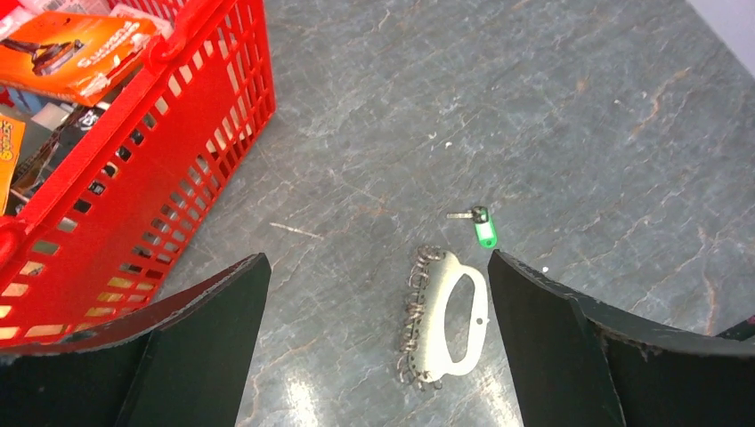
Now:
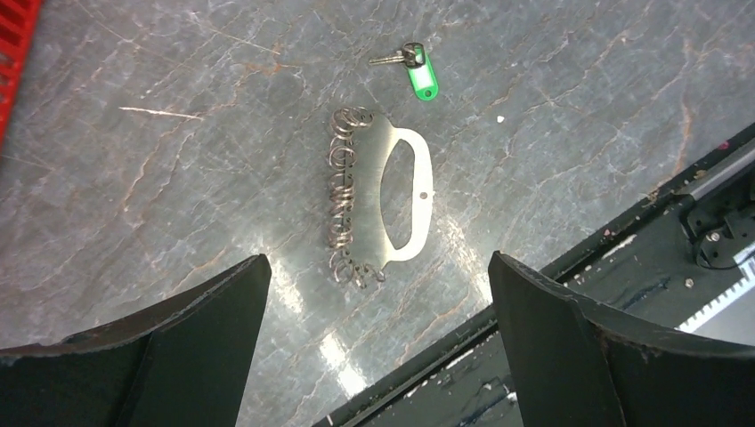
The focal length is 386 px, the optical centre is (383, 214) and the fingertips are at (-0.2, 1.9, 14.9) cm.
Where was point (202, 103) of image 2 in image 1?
[324, 228]
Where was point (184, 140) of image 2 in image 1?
[306, 251]
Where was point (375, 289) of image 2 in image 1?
[431, 396]
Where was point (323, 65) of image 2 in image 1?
[413, 213]
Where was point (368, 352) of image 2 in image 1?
out of view
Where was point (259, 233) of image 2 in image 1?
[345, 330]
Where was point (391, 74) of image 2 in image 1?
[462, 225]
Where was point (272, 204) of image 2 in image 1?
[360, 308]
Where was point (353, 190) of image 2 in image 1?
[423, 307]
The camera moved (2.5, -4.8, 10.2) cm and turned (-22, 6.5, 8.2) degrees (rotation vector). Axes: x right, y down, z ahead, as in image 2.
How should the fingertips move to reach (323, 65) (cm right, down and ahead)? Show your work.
Match in image 1: (413, 213)
Lens distortion: small
With the camera's turn undone = (413, 213) rotated by (22, -6.5, -8.2) degrees = (358, 56)
Shift in x = 358 - 323 = 35 px
Pixels from centre = 358 - 383 = -25 px
Depth = (focal length * move right - pixels from centre * move ahead) / shift = (386 * 2.5 - (-25) * 10.2) / 35 = (965 - (-255)) / 35 = 1220 / 35 = 34.9 cm
Right of the camera = (x - centre x) * depth / focal length = (323 - 383) * 34.9 / 386 = -5.4 cm
Down from the camera = (y - centre y) * depth / focal length = (65 - 214) * 34.9 / 386 = -13.5 cm
Offset = (right, down, depth) - fingertips = (-5.4, -13.5, 34.9) - (-0.2, 1.9, 14.9) = (-5.2, -15.4, 20.0) cm
Between the fingers? no
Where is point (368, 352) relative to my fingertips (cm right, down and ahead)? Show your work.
Match in image 1: out of view, so can't triangulate
Depth by eye: about 36.4 cm
Right of the camera = (x - centre x) * depth / focal length = (368 - 383) * 36.4 / 386 = -1.4 cm
Down from the camera = (y - centre y) * depth / focal length = (352 - 214) * 36.4 / 386 = 13.0 cm
Offset = (right, down, depth) - fingertips = (-1.4, 13.0, 36.4) - (-0.2, 1.9, 14.9) = (-1.2, 11.1, 21.5) cm
Between the fingers? no
